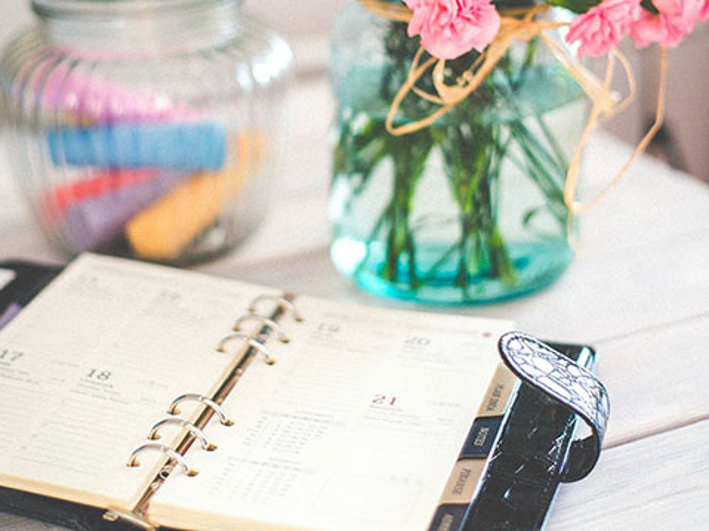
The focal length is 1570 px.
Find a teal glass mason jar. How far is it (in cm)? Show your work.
Position in the image: (449, 172)
Edge pixels: (354, 3), (520, 293)
Size in the image = sqrt((520 - 354)^2 + (293 - 3)^2) = 334 px
Physical size: about 15.2 cm
Distance from the camera = focal length * physical size / size in the image = 1570 * 15.2 / 334 = 71.4 cm
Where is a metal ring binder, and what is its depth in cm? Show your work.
Position in the image: (207, 407)
Edge pixels: (122, 519), (287, 295)
Size in the image = sqrt((287 - 122)^2 + (519 - 295)^2) = 278 px
Physical size: about 11.2 cm
Distance from the camera = focal length * physical size / size in the image = 1570 * 11.2 / 278 = 63.3 cm
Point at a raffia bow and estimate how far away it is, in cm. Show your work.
Position in the image: (487, 64)
Edge pixels: (360, 2), (662, 123)
Size in the image = sqrt((662 - 360)^2 + (123 - 2)^2) = 325 px
Physical size: about 13.9 cm
Distance from the camera = focal length * physical size / size in the image = 1570 * 13.9 / 325 = 67.1 cm
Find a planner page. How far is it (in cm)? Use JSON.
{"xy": [80, 382], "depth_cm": 65.2}
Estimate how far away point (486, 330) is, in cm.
67.5
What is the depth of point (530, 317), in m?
0.729
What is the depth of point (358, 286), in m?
0.759
